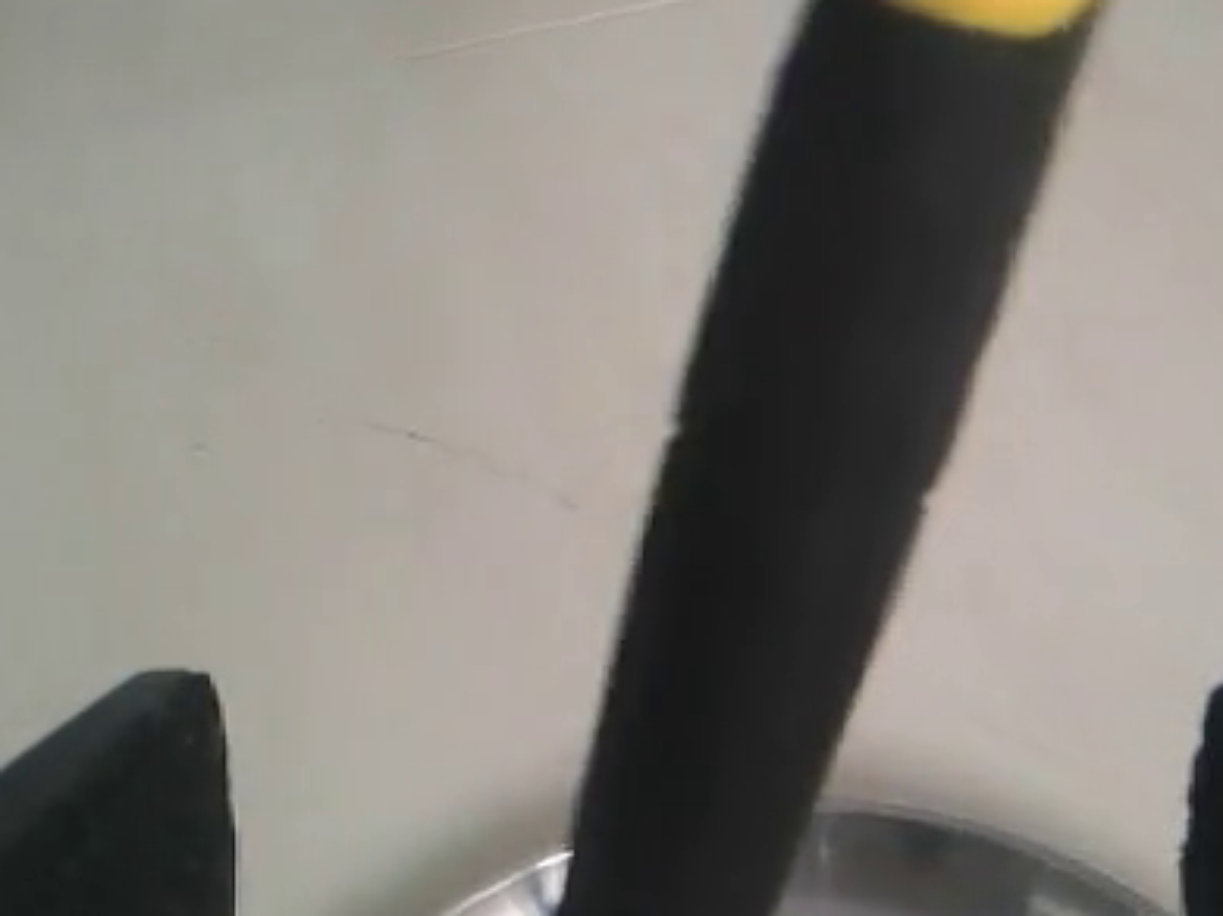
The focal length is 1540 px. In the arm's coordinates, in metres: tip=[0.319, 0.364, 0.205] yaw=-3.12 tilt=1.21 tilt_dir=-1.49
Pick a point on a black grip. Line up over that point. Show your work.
Black grip: pixel (794, 569)
Going straight down, the gripper lands: below the picture
Error right in the picture ~ 0.010 m
Error up in the picture ~ -0.016 m (measured in the arm's xy plane; from this camera angle, the point appears above the landing spot)
Picture right, in the arm's axes = (cos(yaw), sin(yaw)) = (cos(-3.12), sin(-3.12)) = (-1.000, -0.022)
Picture up, in the arm's axes = (-sin(yaw), cos(yaw)) = (0.022, -1.000)
Move = error right * picture right + error up * picture up = 0.010 * (-1.000, -0.022) + (-0.016) * (0.022, -1.000) = (-0.010, 0.016) m
Target = tip + move = (0.319, 0.364) + (-0.010, 0.016) = (0.309, 0.380) m
Length of the move = sqrt((-0.010)**2 + 0.016**2) = 0.019 m
Lined up before moving (within 0.02 m)? 0.019 < 0.02, so yes
